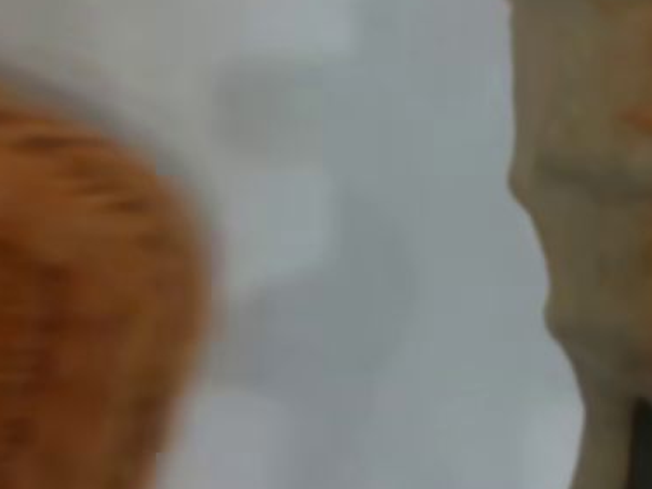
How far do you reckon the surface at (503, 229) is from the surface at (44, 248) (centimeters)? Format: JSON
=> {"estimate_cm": 14.4}
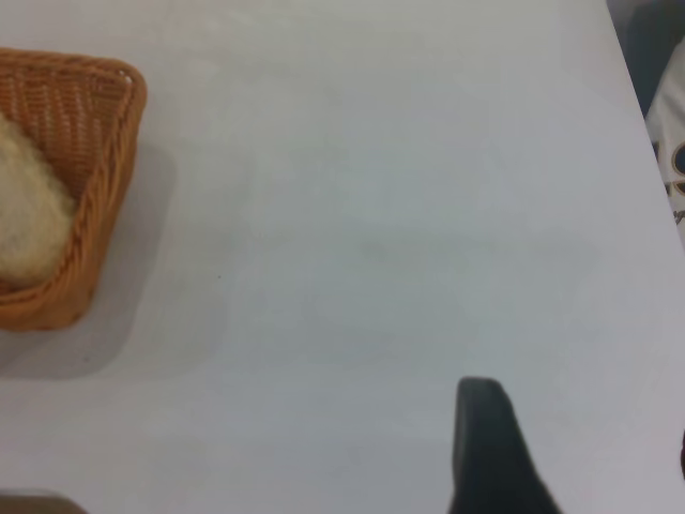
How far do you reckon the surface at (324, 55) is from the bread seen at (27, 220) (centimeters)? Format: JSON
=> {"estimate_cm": 30.5}
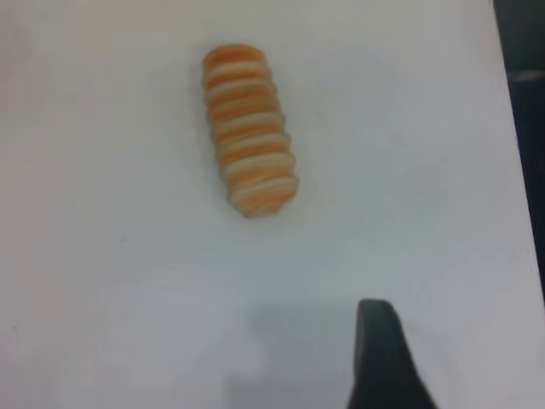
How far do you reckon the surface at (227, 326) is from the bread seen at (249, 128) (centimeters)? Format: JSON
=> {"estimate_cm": 16.2}
